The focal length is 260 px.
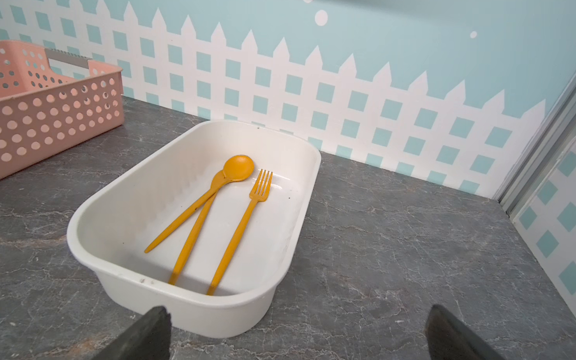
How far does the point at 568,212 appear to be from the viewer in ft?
1.173

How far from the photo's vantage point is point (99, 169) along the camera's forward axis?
13.57 inches

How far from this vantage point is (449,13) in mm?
375

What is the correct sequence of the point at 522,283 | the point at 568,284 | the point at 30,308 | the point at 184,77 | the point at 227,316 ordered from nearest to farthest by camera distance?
the point at 227,316, the point at 30,308, the point at 522,283, the point at 568,284, the point at 184,77

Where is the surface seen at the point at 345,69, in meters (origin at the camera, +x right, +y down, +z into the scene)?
(0.099, -0.179, 0.446)

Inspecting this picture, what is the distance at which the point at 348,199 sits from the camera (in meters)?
0.374

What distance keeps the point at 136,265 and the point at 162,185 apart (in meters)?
0.079

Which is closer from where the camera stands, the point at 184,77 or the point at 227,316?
the point at 227,316

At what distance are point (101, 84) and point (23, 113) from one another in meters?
0.104

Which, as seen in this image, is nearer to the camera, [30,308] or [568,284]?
[30,308]

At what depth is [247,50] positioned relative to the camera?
0.475 m

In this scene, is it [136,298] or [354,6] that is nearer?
[136,298]

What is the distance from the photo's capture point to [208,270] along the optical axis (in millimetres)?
248

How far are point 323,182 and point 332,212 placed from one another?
0.067 meters

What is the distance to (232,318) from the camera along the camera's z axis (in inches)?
6.91

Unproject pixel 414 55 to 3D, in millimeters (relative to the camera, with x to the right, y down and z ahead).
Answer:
(204, -187, 411)

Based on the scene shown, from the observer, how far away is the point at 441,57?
15.83 inches

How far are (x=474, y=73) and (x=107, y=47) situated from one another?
687 millimetres

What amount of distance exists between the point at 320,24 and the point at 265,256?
358mm

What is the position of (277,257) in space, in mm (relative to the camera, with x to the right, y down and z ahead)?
(-10, 73, 268)

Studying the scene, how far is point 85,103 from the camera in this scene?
1.199ft

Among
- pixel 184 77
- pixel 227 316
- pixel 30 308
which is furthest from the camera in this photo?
pixel 184 77
